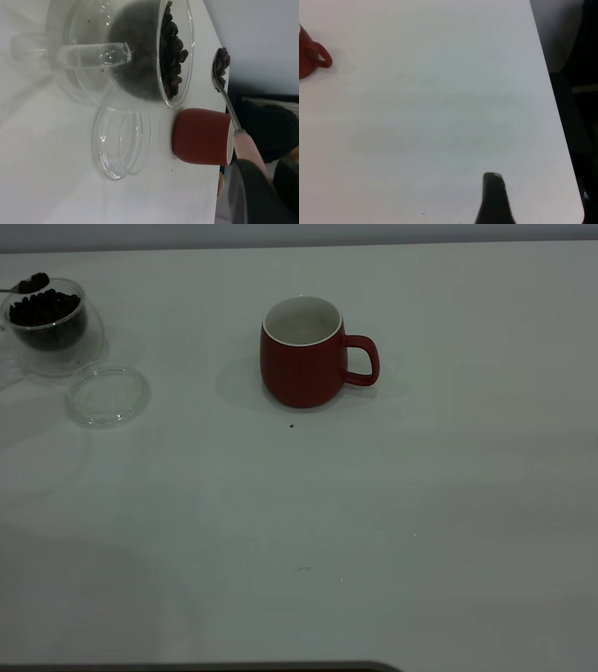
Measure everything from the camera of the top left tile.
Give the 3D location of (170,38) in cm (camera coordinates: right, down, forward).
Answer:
(1.5, -6.2, 23.0)

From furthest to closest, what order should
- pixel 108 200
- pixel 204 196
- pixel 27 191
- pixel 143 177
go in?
pixel 204 196 > pixel 143 177 > pixel 108 200 > pixel 27 191

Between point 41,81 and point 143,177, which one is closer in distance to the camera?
point 41,81

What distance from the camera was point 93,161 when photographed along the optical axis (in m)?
0.270

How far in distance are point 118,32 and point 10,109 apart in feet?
0.283

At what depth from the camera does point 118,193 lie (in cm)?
31.9

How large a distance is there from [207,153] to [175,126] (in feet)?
0.226

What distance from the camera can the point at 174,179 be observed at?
1.634ft

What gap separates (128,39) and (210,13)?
0.553 m

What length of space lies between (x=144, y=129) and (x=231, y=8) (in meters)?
0.441

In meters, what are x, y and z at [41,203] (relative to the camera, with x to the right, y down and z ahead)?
(-0.082, 0.065, 0.214)

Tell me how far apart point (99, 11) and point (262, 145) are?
3.689ft

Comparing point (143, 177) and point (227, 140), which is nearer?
point (143, 177)

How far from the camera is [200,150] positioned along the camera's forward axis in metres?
0.434

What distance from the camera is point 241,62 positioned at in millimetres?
984

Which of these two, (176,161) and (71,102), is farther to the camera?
(176,161)

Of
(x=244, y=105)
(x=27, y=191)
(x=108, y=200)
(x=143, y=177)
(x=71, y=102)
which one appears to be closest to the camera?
(x=27, y=191)

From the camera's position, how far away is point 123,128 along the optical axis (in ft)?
1.040

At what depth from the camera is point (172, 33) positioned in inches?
9.10

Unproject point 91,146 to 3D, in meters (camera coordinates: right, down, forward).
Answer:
(-0.057, 0.029, 0.265)

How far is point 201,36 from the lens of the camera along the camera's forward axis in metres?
0.620

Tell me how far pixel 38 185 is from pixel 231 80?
3.476 feet

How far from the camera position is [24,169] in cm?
19.6
